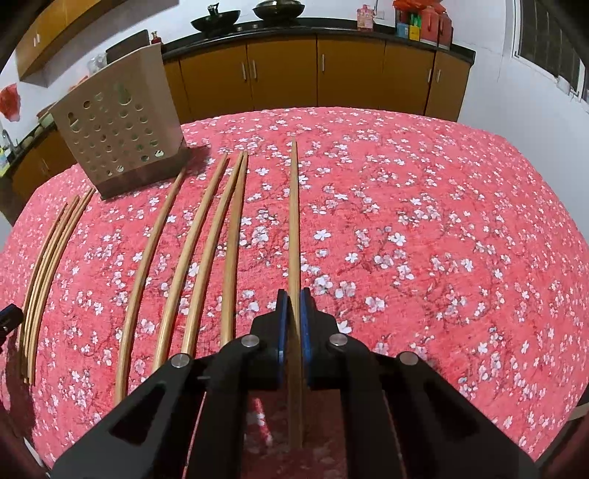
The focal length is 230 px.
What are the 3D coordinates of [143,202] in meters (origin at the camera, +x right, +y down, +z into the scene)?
(-0.153, -0.038, 0.194)

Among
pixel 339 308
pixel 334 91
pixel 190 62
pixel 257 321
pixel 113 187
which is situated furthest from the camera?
pixel 334 91

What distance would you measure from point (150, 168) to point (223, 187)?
0.096 metres

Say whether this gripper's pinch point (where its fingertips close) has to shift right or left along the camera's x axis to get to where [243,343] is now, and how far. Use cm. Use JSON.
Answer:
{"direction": "left", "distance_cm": 2.0}

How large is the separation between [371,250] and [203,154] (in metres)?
0.210

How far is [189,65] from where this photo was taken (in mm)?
870

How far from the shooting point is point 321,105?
3.965ft

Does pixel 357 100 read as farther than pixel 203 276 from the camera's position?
Yes

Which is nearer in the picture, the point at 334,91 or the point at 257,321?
the point at 257,321

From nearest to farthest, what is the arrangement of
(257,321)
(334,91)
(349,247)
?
(257,321)
(349,247)
(334,91)

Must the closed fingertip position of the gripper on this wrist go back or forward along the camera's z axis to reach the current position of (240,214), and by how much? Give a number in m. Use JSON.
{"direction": "forward", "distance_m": 0.046}

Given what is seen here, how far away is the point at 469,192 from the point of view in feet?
0.617

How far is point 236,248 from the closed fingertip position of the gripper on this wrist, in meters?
0.057

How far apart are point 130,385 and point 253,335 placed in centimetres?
10.5

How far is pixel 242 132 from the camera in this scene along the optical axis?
0.264 metres

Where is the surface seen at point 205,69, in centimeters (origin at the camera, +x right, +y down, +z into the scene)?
(-48.7, -93.1, 91.7)

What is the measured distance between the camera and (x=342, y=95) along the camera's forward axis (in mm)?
1165

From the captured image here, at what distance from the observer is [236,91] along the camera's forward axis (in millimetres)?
1066

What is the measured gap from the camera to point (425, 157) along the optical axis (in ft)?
0.743

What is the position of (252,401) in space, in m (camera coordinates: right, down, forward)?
(-0.022, 0.085, 0.095)

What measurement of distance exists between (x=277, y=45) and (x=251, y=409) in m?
1.370

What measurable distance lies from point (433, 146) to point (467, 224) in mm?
145

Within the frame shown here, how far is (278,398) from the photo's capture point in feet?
0.317

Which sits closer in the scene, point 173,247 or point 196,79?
point 173,247

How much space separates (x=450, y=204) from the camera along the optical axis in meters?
0.175

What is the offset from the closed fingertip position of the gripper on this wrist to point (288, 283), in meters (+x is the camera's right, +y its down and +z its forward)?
(-0.004, -0.010, 0.007)

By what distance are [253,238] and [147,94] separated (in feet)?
0.535
